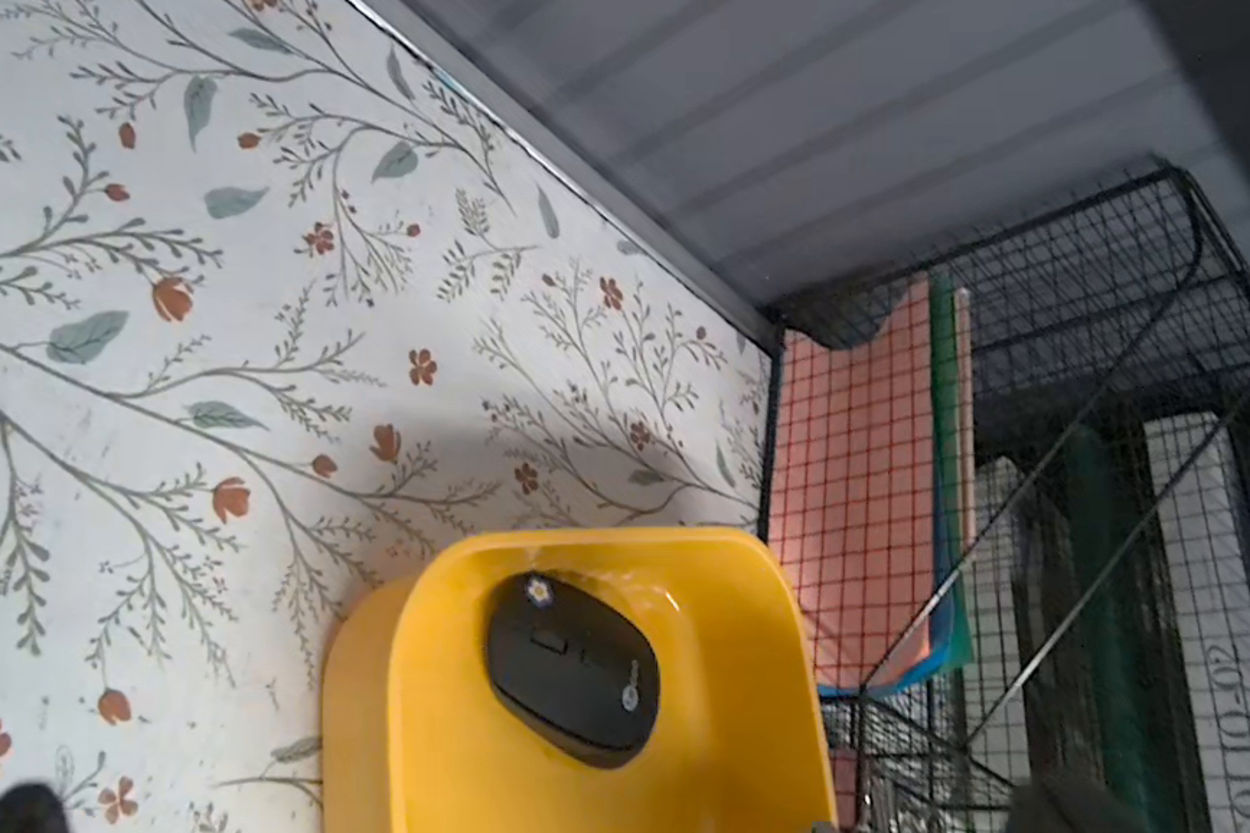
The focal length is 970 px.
How wide does the hand have to open to take the black mouse?
5.8 cm
What is the length of the black mouse at its widest or tallest, whichever is longer?
8.9 cm
